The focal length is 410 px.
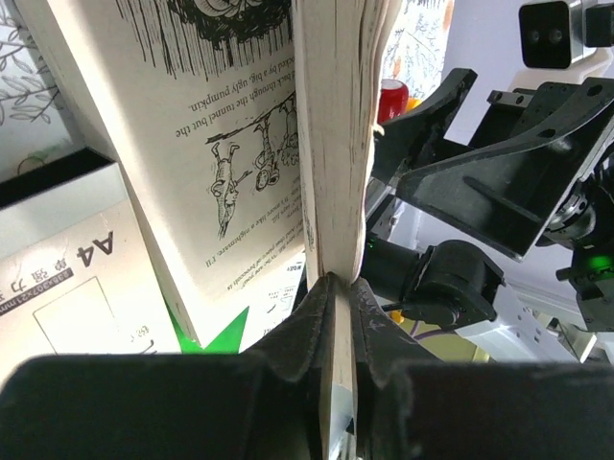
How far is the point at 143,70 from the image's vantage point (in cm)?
14.4

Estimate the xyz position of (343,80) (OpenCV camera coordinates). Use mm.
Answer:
(10, -38, 104)

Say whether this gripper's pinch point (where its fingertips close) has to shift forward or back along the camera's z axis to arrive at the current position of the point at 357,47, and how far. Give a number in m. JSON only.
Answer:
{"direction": "back", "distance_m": 0.049}

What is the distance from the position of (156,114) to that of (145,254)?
0.171 feet

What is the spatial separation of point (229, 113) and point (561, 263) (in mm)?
719

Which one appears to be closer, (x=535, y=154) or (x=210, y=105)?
(x=210, y=105)

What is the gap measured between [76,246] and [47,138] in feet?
0.12

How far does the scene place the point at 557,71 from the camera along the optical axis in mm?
251

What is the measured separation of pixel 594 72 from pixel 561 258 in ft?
1.79

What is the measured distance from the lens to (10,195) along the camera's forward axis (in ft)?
0.41

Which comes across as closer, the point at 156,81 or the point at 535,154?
the point at 156,81

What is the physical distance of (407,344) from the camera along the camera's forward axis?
3.33 inches

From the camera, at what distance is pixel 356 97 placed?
0.347 feet

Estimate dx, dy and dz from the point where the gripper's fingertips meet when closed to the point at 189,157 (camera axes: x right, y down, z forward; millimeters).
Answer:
(-59, -49, 21)

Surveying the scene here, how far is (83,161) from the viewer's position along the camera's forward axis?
148 millimetres

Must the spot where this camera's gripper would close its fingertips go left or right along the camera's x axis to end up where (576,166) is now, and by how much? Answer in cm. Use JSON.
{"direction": "right", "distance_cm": 12.4}

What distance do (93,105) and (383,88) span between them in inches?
9.98

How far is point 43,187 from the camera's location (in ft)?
0.43

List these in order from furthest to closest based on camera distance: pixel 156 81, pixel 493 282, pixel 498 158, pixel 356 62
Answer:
pixel 493 282 > pixel 498 158 > pixel 156 81 > pixel 356 62

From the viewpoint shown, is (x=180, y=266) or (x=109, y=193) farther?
(x=180, y=266)

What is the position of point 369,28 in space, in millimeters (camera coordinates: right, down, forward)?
(15, -48, 97)

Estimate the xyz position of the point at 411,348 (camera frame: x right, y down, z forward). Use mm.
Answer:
(21, 24, 83)

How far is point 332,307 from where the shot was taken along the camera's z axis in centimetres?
11.5

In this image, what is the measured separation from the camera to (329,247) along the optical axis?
0.13m

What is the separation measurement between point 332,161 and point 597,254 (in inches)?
11.19

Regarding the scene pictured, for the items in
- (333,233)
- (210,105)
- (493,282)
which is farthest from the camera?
(493,282)

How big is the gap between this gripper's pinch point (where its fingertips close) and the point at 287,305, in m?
0.17
